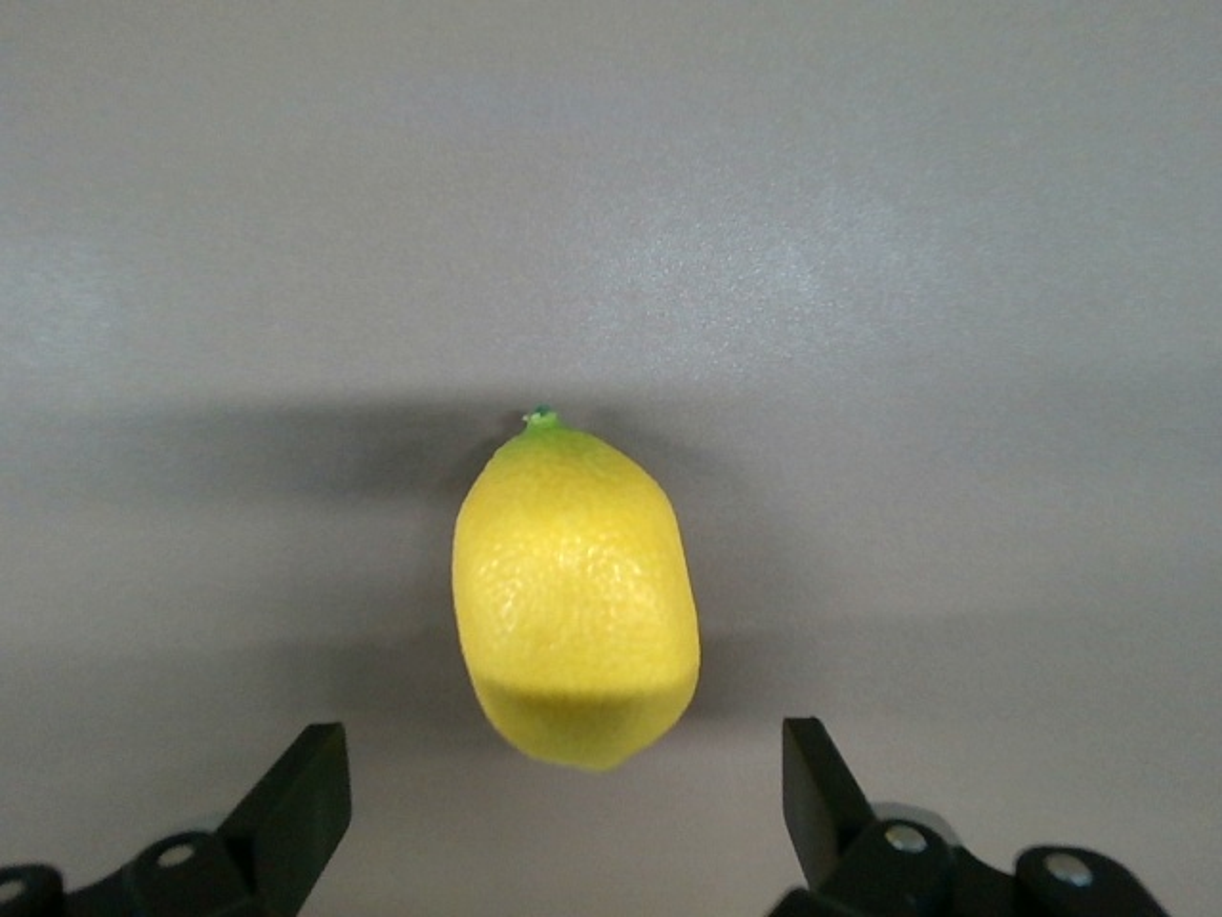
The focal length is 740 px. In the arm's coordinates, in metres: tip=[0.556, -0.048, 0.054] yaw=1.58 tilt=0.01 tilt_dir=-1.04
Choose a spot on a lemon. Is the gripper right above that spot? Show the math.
Lemon: at (579, 639)
Spot straight below the gripper: (567, 730)
Gap right in the picture ≈ 0.003 m
Gap up in the picture ≈ 0.022 m
Picture right, in the arm's axes = (cos(yaw), sin(yaw)) = (cos(1.58), sin(1.58)) = (-0.009, 1.000)
Picture up, in the arm's axes = (-sin(yaw), cos(yaw)) = (-1.000, -0.009)
Move = gap right × picture right + gap up × picture up = 0.003 × (-0.009, 1.000) + 0.022 × (-1.000, -0.009) = (-0.022, 0.003) m
Goal = tip + move = (0.556, -0.048) + (-0.022, 0.003) = (0.534, -0.045) m
Distance to move = √((-0.022)² + 0.003²) = 0.022 m
Lined up (within 0.02 m)? 0.022 ≥ 0.02, so no
